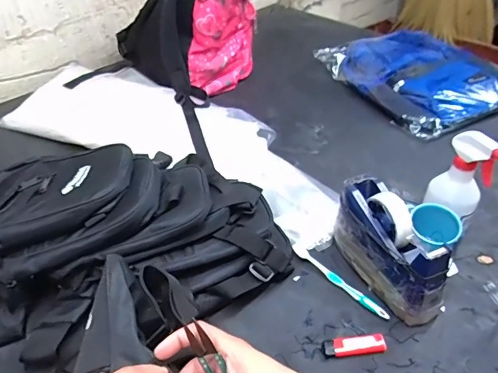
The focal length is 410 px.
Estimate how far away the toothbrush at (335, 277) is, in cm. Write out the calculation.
Edges: (292, 245), (388, 320)
Actual size parallel to the image plane ≈ 18.2 cm
Size in the image = √((388 - 292)² + (320 - 245)²) = 122 px
Distance = focal length · actual size / size in the image = 410 · 18.2 / 122 = 61.2 cm
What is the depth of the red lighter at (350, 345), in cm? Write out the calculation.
Edges: (322, 350), (386, 342)
Actual size parallel to the image plane ≈ 8.4 cm
Size in the image = √((386 - 322)² + (350 - 342)²) = 64 px
Distance = focal length · actual size / size in the image = 410 · 8.4 / 64 = 53.8 cm
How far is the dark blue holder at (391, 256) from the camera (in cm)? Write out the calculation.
Edges: (340, 199), (443, 296)
Actual size parallel to the image plane ≈ 20.5 cm
Size in the image = √((443 - 340)² + (296 - 199)²) = 141 px
Distance = focal length · actual size / size in the image = 410 · 20.5 / 141 = 59.6 cm
